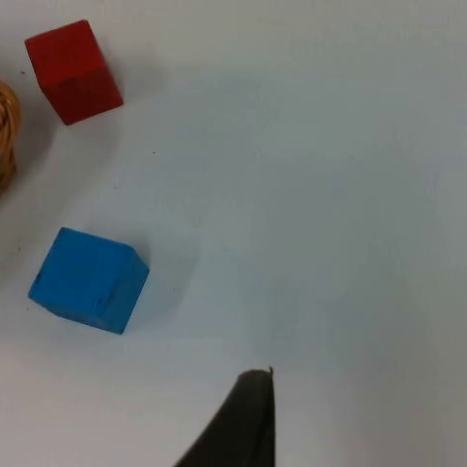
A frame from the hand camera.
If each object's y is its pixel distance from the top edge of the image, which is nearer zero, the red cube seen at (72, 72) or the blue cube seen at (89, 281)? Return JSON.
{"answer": "the red cube"}
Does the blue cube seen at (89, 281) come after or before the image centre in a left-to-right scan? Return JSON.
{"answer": "before"}
